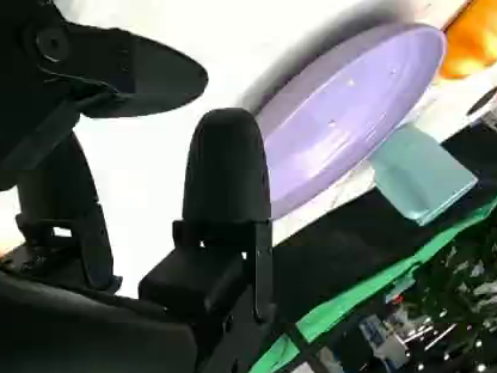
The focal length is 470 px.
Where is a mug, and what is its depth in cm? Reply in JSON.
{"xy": [419, 172], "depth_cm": 49.8}
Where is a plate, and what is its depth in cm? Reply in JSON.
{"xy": [348, 112], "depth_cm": 37.0}
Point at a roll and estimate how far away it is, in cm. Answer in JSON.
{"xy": [491, 23], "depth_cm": 34.2}
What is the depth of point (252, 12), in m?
0.206
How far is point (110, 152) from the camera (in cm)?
23.9
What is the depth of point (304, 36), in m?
0.247
